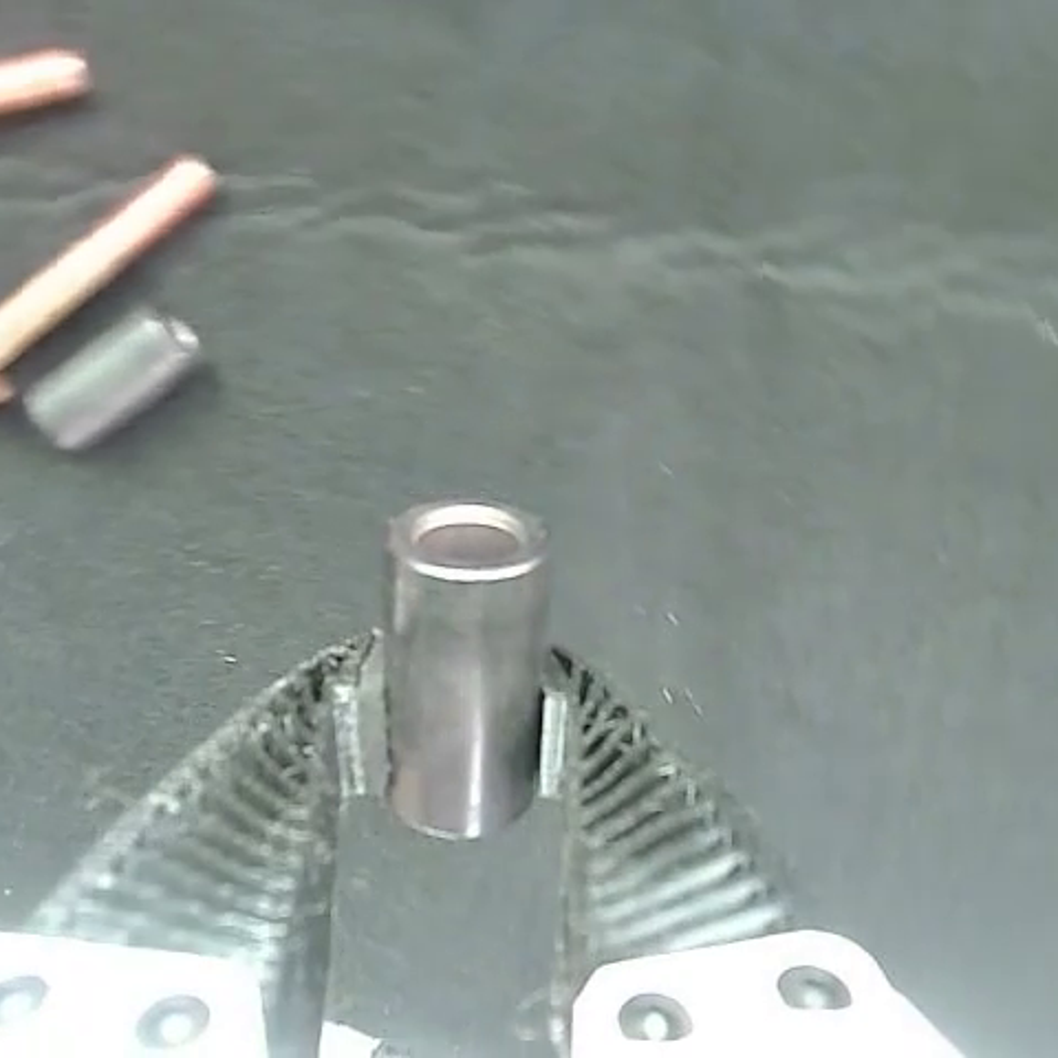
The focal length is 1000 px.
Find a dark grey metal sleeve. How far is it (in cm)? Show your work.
Position in the image: (468, 662)
Edge pixels: (465, 503), (465, 838)
Size in the image = 838 - 503 = 335 px
Actual size ≈ 4.0 cm
Depth = focal length * actual size / size in the image = 1000 * 4.0 / 335 = 11.9 cm
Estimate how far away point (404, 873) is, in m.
0.252
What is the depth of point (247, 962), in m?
0.082
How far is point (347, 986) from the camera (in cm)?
25.1
